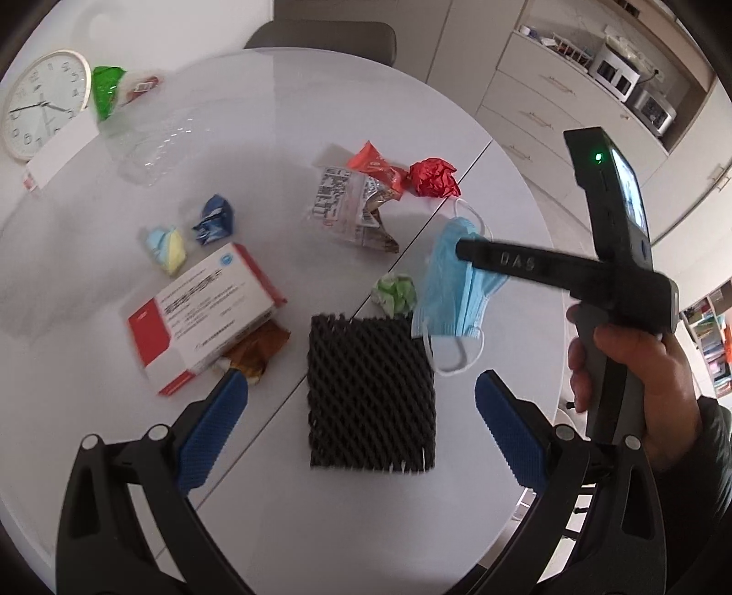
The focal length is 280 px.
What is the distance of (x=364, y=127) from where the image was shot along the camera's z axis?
1.223 ft

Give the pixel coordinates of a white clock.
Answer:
(41, 105)

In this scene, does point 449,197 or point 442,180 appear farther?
point 449,197

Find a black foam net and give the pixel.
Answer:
(371, 389)

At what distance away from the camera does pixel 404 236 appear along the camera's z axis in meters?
0.29

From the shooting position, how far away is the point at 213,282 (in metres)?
0.22

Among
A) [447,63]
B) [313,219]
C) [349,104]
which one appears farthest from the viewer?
[447,63]

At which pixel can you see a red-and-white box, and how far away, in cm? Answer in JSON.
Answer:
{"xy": [201, 316], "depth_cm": 20.3}

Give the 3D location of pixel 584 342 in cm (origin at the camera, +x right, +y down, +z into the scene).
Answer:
(13.6, 2.7, 13.0)

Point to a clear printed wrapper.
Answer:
[352,205]

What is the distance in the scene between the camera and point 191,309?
0.671ft

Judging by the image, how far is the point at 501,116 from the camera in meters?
1.37

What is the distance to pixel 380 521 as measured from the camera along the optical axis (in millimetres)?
174

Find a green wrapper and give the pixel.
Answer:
[107, 89]

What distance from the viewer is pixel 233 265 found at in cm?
22.5

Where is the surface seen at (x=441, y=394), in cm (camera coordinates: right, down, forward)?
(7.0, 8.3, 22.6)

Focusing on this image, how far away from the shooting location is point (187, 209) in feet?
0.89

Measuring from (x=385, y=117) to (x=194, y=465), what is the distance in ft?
1.60

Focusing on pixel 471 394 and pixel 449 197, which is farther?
pixel 449 197

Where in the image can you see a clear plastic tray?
(151, 147)

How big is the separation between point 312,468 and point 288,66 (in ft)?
2.42

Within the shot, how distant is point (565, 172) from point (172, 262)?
2.06m

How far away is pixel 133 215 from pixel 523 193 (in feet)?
1.82
